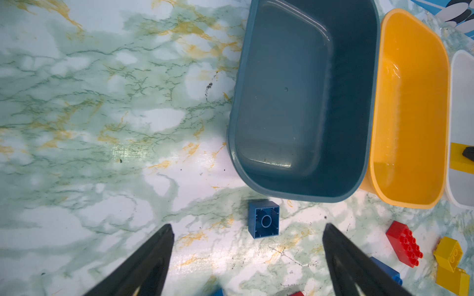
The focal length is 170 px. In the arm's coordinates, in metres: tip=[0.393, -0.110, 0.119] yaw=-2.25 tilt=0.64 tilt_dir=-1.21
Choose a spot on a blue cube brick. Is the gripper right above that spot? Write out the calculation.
Blue cube brick: pixel (264, 210)
Where the gripper would land: (212, 191)
Gap right in the picture ≈ 0.059 m
Gap up in the picture ≈ -0.023 m
Picture right, in the arm's axes = (cos(yaw), sin(yaw)) = (cos(-2.25), sin(-2.25)) = (-0.628, -0.778)
Picture up, in the arm's axes = (-sin(yaw), cos(yaw)) = (0.778, -0.628)
Move = gap right × picture right + gap up × picture up = 0.059 × (-0.628, -0.778) + (-0.023) × (0.778, -0.628) = (-0.055, -0.031) m
Goal = tip + move = (0.393, -0.110) + (-0.055, -0.031) = (0.338, -0.141) m
Distance to move = √((-0.055)² + (-0.031)²) = 0.063 m
Lined up (within 0.02 m)? 0.063 ≥ 0.02, so no
